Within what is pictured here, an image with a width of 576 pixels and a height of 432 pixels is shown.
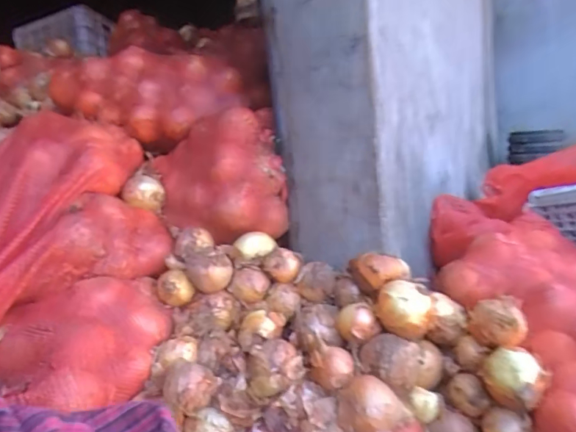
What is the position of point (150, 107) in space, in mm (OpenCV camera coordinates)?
(-355, -279, 1075)

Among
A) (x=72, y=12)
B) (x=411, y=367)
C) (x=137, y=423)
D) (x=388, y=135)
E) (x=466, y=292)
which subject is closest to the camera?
(x=137, y=423)

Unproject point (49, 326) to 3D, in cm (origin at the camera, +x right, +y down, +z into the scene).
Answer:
(-39.8, 18.5, 69.8)

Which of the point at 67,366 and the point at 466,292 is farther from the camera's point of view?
the point at 466,292

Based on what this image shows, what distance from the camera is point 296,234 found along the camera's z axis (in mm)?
980

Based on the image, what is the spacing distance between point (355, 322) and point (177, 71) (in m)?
0.769

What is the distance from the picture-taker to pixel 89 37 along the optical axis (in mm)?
2024

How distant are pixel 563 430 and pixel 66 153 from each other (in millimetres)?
1081

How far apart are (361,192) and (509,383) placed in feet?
1.429

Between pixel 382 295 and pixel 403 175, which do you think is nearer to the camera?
pixel 382 295

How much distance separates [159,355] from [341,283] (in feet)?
1.231

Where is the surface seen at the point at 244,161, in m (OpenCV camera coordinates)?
(-0.097, -0.121, 0.922)

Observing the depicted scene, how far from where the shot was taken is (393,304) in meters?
0.710

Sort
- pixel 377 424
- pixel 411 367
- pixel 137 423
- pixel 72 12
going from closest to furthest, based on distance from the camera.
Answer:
pixel 137 423
pixel 377 424
pixel 411 367
pixel 72 12

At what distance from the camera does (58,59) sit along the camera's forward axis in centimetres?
163.0

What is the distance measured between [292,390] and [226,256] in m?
0.318

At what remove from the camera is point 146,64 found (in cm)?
111.2

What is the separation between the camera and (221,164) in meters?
0.917

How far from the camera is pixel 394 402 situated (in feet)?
2.152

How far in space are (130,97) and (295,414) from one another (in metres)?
0.859

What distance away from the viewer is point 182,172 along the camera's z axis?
102.0cm

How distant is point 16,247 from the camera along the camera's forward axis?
789mm
